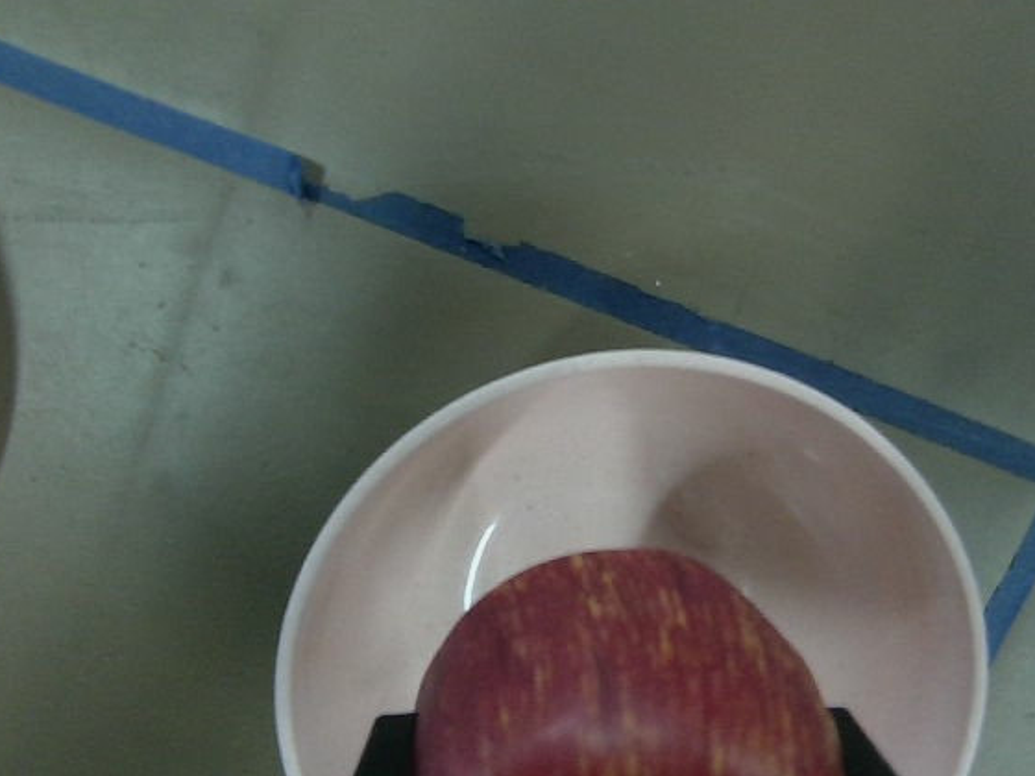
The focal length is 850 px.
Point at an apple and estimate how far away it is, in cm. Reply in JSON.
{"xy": [621, 728], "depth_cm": 12.4}
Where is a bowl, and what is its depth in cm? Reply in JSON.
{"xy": [712, 457], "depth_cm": 23.1}
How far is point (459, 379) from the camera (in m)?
0.235
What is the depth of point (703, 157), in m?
0.226
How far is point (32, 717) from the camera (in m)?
0.250
